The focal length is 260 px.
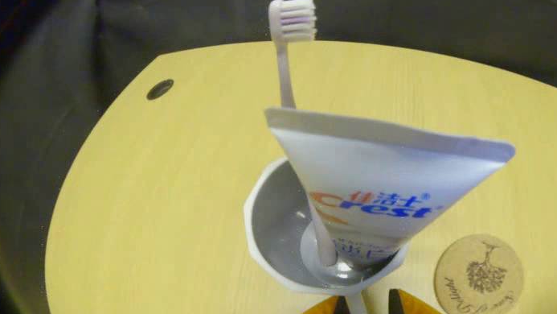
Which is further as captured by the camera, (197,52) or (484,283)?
(197,52)

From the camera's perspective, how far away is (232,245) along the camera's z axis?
0.752 ft

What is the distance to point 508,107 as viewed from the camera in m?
0.257

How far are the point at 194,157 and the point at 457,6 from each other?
0.494 metres

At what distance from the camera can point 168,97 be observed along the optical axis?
414mm

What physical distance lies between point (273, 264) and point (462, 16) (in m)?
0.499

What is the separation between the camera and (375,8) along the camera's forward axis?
1.207ft

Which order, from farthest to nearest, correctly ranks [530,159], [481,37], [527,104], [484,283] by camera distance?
[481,37] → [527,104] → [530,159] → [484,283]

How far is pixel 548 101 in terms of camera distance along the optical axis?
0.811 feet

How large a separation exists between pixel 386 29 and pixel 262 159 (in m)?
0.357

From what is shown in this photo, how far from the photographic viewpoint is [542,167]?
18.7 centimetres

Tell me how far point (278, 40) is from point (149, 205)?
0.276 metres

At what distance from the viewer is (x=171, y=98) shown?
0.407m

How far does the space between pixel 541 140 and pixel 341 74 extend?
0.316m

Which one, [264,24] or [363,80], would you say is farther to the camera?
[264,24]

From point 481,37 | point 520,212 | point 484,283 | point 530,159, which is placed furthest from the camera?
point 481,37

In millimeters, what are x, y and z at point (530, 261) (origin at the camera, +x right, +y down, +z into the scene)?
(237, 115, 136)

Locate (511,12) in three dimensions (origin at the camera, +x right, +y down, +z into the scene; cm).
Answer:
(36.2, -32.1, 23.5)

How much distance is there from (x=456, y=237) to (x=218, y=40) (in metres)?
0.627

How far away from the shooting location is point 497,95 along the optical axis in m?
0.275

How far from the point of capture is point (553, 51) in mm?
227

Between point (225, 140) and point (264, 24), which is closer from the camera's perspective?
point (225, 140)

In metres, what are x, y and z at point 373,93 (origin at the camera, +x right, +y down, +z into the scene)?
(0.121, -0.099, 0.315)
